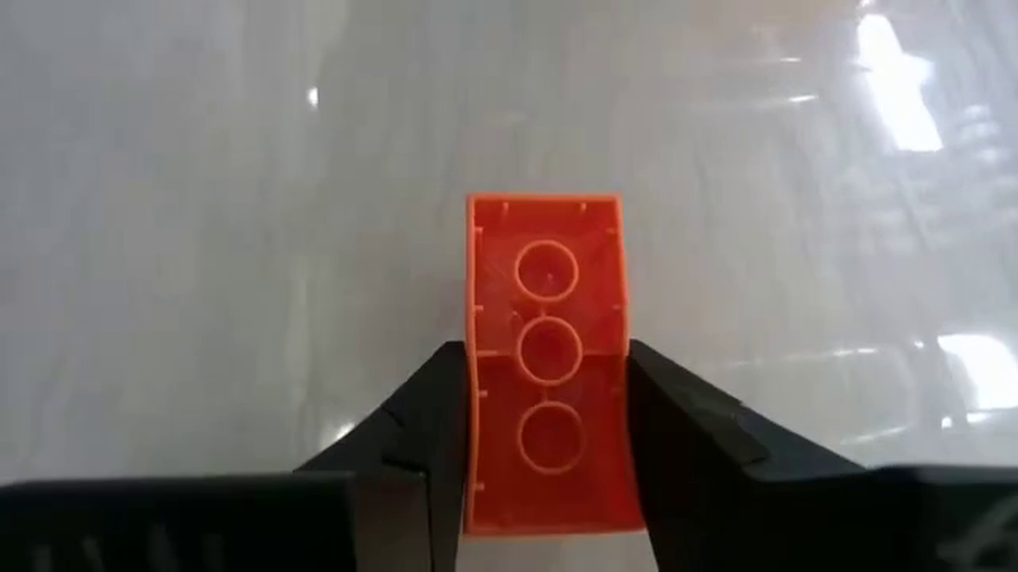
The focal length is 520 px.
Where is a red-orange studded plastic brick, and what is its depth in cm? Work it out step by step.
Pixel: (549, 483)
Endpoints: (553, 196), (553, 533)
Size in pixels = 533 - 196 = 337 px
True size ~ 6.3 cm
Depth = focal length * true size / size in pixels = 520 * 6.3 / 337 = 9.7 cm
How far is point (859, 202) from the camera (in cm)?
14.9
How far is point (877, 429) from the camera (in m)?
0.129
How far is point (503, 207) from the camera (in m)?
0.104
